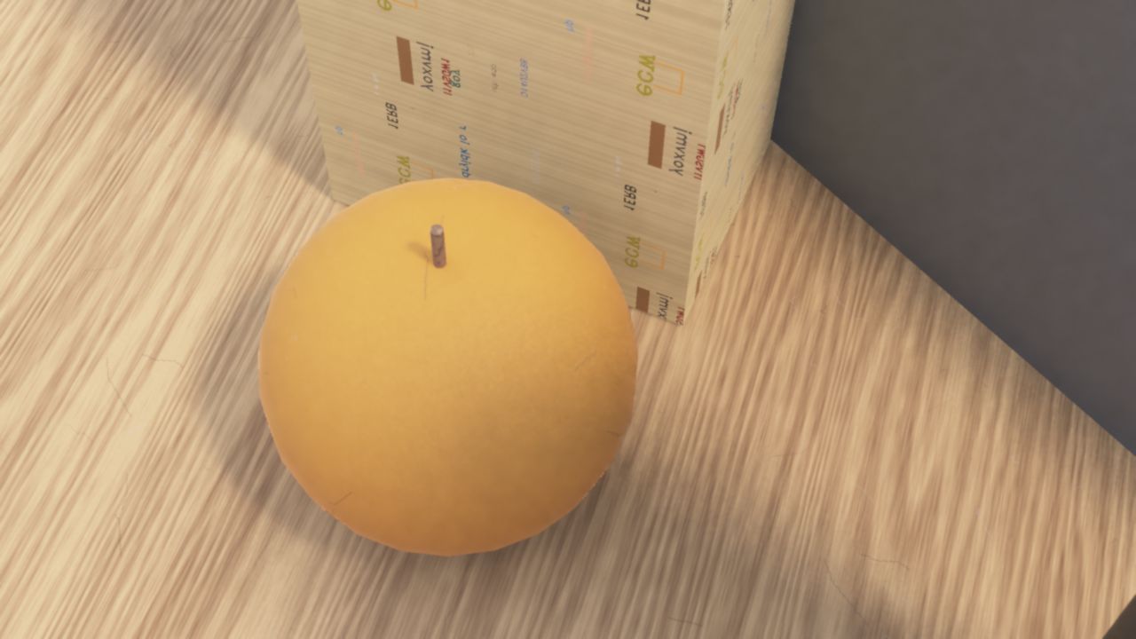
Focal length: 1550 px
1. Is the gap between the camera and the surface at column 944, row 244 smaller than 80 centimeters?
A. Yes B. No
A
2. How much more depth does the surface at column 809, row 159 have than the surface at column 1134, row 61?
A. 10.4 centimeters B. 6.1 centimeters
A
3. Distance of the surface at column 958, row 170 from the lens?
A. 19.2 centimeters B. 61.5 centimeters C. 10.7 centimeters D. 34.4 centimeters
D
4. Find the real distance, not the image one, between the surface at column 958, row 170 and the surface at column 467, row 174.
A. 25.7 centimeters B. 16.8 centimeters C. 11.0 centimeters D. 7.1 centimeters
C
